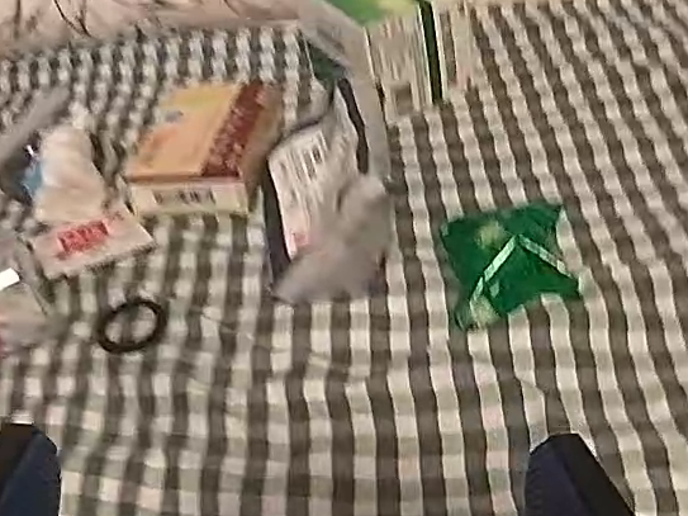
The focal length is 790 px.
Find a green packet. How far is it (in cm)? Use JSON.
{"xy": [502, 259], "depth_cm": 35.5}
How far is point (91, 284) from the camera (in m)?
0.416
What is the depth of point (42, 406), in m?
0.360
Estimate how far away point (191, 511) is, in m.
0.307
